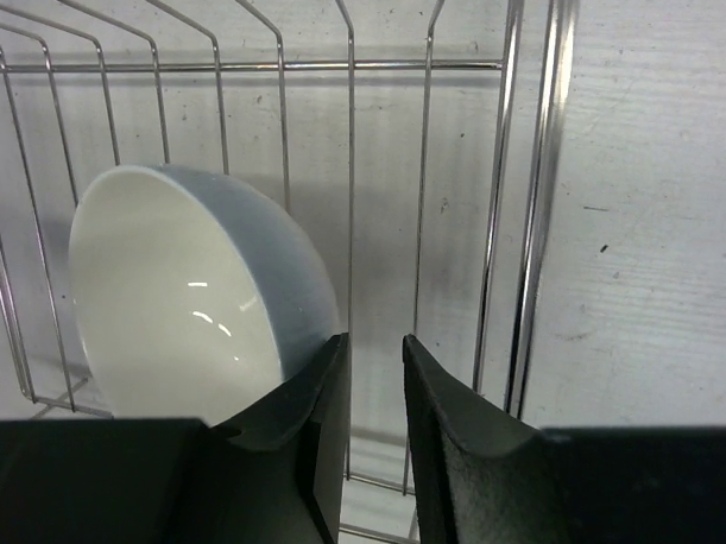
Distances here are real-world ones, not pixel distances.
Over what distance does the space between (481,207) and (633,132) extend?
0.212 ft

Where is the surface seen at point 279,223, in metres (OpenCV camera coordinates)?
(-0.026, -0.015, 0.150)

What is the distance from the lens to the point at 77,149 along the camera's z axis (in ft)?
0.870

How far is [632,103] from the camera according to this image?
174 mm

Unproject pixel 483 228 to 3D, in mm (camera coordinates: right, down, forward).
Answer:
(53, -19, 205)

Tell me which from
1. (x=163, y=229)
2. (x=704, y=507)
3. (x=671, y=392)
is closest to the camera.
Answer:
(x=704, y=507)

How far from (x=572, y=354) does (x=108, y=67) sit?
0.885ft

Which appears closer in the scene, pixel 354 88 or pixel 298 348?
pixel 298 348

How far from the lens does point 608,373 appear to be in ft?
0.669

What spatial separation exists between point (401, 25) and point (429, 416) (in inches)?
6.68

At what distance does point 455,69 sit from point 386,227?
0.242 feet

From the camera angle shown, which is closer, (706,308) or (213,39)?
(706,308)

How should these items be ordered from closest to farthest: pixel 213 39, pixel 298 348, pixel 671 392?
pixel 298 348
pixel 671 392
pixel 213 39

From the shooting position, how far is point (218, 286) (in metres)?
0.179

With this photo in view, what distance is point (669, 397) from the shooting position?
198mm

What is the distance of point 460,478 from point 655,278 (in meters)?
0.177

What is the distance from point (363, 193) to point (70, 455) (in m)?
0.193

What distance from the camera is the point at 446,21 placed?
188 millimetres

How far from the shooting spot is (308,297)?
0.471ft

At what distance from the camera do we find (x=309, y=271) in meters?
0.147

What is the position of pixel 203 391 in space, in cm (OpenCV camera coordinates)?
(-6.5, 4.9, 19.3)

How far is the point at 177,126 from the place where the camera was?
0.241 m

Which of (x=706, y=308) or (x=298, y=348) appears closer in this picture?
(x=298, y=348)
